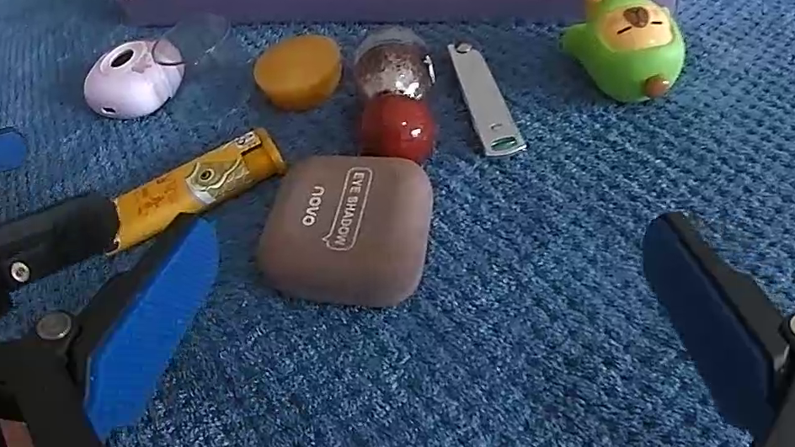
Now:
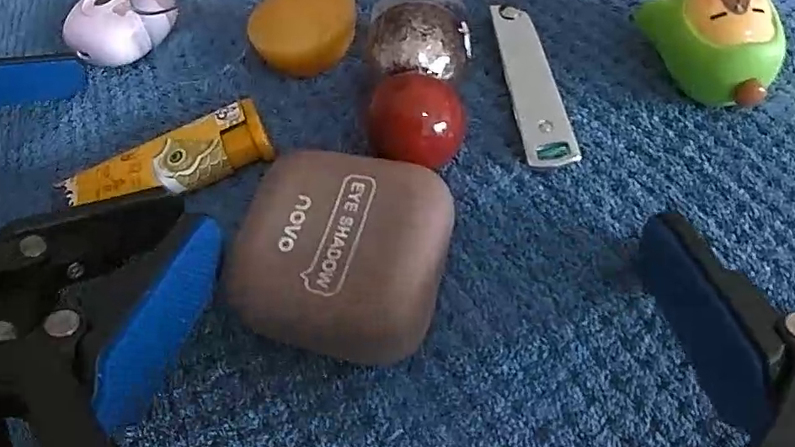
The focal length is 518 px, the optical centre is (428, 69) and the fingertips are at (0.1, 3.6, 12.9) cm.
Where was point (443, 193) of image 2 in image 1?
[423, 178]
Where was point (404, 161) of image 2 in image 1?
[391, 156]
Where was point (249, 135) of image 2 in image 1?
[266, 154]
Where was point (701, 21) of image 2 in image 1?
[611, 36]
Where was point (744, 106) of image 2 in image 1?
[656, 99]
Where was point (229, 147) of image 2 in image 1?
[250, 164]
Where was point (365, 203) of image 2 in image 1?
[366, 186]
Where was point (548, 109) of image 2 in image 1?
[498, 115]
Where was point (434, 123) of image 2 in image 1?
[412, 129]
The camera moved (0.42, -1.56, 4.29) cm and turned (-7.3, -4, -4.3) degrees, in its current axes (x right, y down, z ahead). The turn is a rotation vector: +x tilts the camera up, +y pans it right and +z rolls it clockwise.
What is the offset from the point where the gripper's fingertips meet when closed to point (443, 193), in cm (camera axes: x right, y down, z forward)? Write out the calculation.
Same point in image 1: (423, 178)
Lens distortion: small
Corrected for the turn = (423, 178) rotated by (7.3, 4, 4.3) degrees = (453, 111)
Disparity in y = 111 - 193 = -82 px
Pixels from centre = 111 - 69 = 42 px
Depth = (focal length * move down - pixels from centre * move ahead) / disparity = (518 * (-1.56) - 42 * 4.29) / (-82) = (-808.08 - 180.18) / (-82) = -988.26 / (-82) = 12.1 cm
Right of the camera = (x - centre x) * depth / focal length = (443 - 428) * 12.1 / 518 = 0.4 cm
Down from the camera = (y - centre y) * depth / focal length = (193 - 69) * 12.1 / 518 = 2.9 cm
Offset = (right, down, depth) - fingertips = (0.4, 2.9, 12.1) - (0.1, 3.6, 12.9) = (0.3, -0.7, -0.8) cm
Between the fingers? yes
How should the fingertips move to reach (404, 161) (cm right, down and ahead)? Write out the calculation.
Same point in image 1: (391, 156)
Lens distortion: small
Corrected for the turn = (391, 156) rotated by (7.3, 4, 4.3) degrees = (424, 87)
Disparity in y = 87 - 161 = -74 px
Pixels from centre = 87 - 69 = 18 px
Depth = (focal length * move down - pixels from centre * move ahead) / disparity = (518 * (-1.56) - 18 * 4.29) / (-74) = (-808.08 - 77.22) / (-74) = -885.3 / (-74) = 12.0 cm
Right of the camera = (x - centre x) * depth / focal length = (404 - 428) * 12.0 / 518 = -0.6 cm
Down from the camera = (y - centre y) * depth / focal length = (161 - 69) * 12.0 / 518 = 2.1 cm
Offset = (right, down, depth) - fingertips = (-0.6, 2.1, 12.0) - (0.1, 3.6, 12.9) = (-0.7, -1.5, -0.9) cm
Between the fingers? maybe
